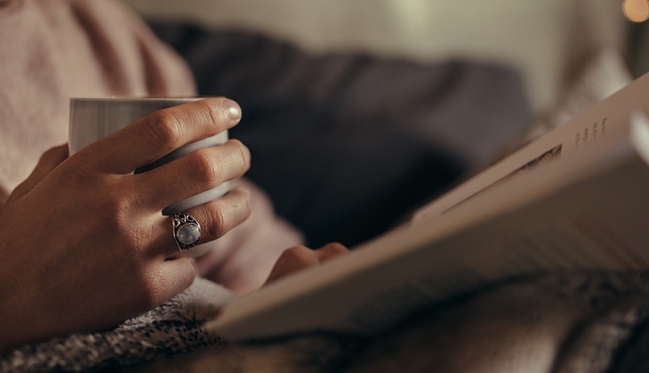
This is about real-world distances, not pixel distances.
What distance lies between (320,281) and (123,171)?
0.19m

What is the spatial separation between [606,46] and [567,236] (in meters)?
1.78

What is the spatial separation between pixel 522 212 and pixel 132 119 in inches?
11.9

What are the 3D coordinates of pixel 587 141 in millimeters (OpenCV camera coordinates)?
(156, -27, 371)

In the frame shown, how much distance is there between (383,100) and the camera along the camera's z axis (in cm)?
119

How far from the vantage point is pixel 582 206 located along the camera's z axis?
10.7 inches

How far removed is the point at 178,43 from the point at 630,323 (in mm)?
1014

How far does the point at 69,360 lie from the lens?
15.5 inches

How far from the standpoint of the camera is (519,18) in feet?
5.75

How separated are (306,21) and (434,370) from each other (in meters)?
1.32

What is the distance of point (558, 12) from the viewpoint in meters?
1.79

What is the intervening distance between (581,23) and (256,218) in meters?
1.36

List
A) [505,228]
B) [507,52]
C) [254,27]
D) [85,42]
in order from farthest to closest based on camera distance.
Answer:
[507,52], [254,27], [85,42], [505,228]

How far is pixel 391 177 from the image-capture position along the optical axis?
1.05 metres

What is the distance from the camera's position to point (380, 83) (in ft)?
3.96

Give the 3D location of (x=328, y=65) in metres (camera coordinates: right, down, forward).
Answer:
(0.01, -0.22, 1.23)

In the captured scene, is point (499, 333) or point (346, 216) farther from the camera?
point (346, 216)

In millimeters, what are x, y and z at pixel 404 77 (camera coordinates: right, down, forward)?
(155, -210, 1254)

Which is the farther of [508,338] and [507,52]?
[507,52]

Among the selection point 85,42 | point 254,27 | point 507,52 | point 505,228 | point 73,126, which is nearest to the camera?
point 505,228

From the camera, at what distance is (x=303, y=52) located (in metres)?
1.26

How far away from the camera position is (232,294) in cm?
56

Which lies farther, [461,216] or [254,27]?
[254,27]
